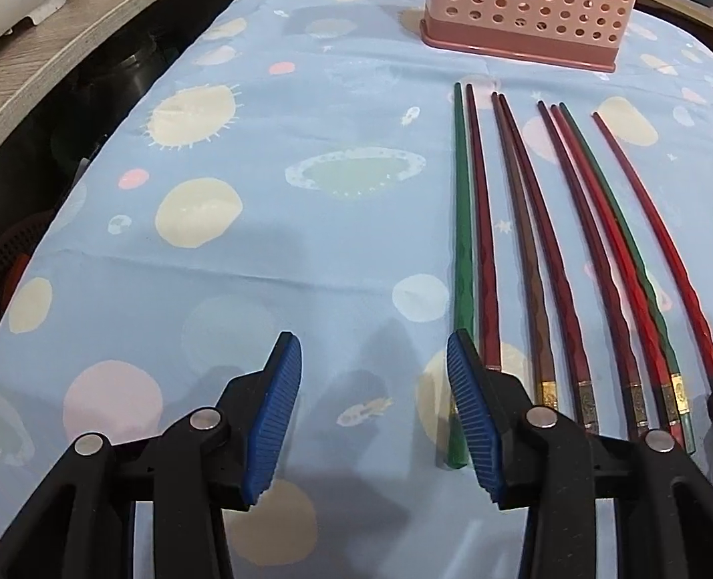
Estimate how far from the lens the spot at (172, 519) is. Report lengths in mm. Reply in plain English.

Maybe 55 mm.

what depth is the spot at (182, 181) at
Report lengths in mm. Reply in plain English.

The camera is 209 mm from the spot at (182, 181).

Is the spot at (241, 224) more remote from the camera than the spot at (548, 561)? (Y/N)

Y

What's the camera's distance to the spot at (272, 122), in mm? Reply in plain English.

That's 234 mm.

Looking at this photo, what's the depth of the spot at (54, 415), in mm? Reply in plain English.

141 mm.

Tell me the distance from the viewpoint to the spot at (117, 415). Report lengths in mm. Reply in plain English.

Roughly 144 mm.

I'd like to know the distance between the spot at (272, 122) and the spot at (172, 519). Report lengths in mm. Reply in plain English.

About 228 mm.

